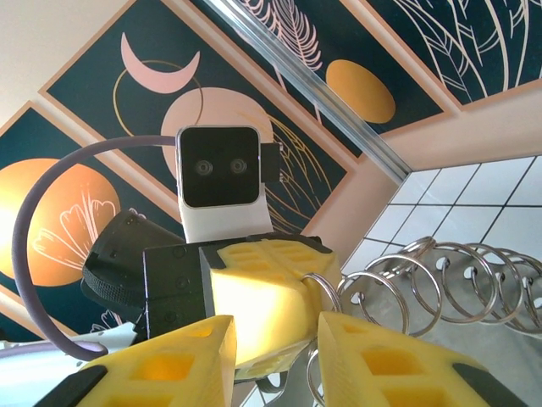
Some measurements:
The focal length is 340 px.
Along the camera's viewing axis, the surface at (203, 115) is 29 inches out.
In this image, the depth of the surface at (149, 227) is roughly 10 inches.
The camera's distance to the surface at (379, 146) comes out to 32 inches.
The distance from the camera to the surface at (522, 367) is 13 inches.
